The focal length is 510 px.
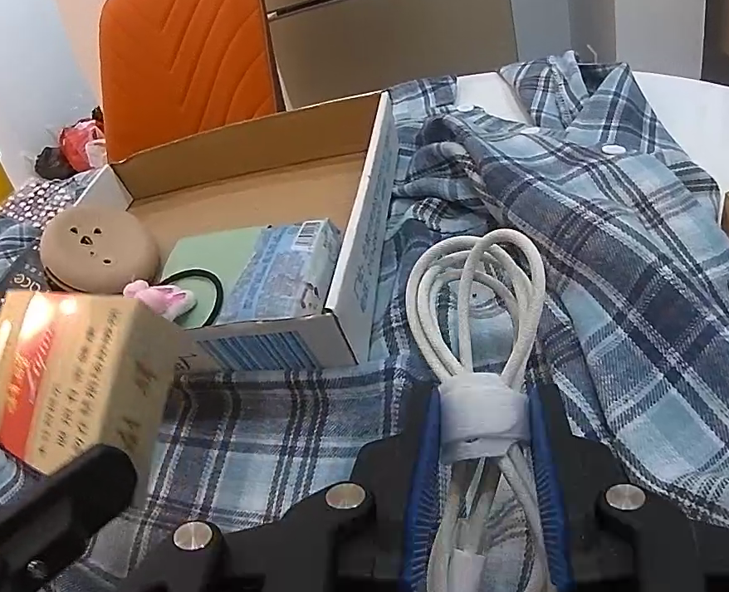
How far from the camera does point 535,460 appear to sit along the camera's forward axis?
10.0 cm

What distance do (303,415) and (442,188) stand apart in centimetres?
14.2

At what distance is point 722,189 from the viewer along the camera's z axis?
225 mm

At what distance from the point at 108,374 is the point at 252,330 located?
3.14 inches

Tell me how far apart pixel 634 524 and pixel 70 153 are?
3.147 m

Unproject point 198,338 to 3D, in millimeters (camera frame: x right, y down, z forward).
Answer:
(-71, 18, 206)

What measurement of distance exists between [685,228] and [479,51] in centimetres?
91.4

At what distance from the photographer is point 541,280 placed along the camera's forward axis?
0.420 ft

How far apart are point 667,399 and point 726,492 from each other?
0.135 ft

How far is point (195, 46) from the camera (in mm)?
602

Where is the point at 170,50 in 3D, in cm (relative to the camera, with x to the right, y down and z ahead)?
(-29.0, -33.0, 62.2)

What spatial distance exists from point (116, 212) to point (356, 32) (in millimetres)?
819

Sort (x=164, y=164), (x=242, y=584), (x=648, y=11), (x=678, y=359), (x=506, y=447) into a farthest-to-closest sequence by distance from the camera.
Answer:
(x=648, y=11), (x=164, y=164), (x=678, y=359), (x=506, y=447), (x=242, y=584)

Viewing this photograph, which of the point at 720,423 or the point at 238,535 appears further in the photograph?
the point at 720,423

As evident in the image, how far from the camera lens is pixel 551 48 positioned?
140.0 centimetres

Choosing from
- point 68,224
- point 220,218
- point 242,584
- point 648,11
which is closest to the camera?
point 242,584

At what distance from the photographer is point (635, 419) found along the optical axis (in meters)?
0.144

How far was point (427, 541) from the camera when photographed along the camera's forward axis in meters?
0.081

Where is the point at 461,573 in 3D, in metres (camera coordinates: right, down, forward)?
(0.019, 0.064, 0.103)

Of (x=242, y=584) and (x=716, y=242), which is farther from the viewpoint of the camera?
(x=716, y=242)

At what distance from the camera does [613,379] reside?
6.17 inches

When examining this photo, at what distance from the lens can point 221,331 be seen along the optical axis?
0.661 ft
